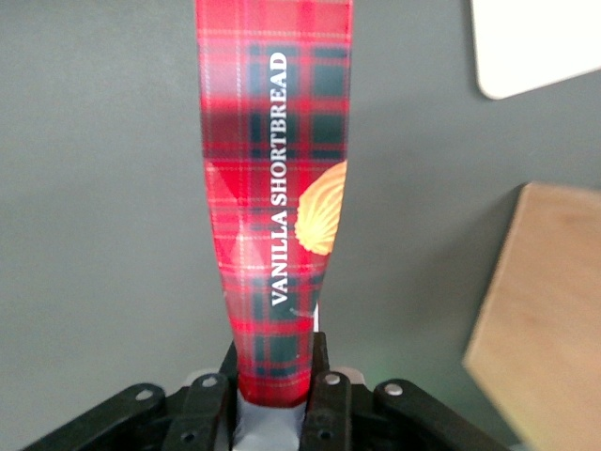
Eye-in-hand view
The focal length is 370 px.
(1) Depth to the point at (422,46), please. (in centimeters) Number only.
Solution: 49
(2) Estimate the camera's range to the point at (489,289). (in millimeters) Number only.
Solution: 640
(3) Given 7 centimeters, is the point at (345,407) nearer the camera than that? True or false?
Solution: False
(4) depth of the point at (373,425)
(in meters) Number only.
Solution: 0.10
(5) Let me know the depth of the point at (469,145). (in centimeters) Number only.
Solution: 54
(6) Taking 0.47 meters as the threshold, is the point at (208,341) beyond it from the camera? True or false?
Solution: True
